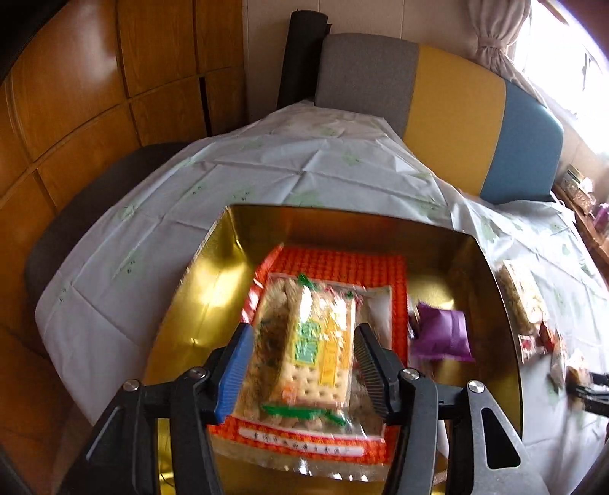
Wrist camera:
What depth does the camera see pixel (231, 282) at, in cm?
Its depth is about 22.9 centimeters.
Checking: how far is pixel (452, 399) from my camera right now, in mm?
Pixel (452, 399) sits about 60 millimeters away.
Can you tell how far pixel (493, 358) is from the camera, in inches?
5.7 inches from the camera.
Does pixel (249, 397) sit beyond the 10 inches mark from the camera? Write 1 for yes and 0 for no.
0
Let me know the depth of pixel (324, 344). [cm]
15.7 centimeters, roughly.
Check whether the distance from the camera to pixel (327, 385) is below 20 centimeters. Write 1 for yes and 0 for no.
1
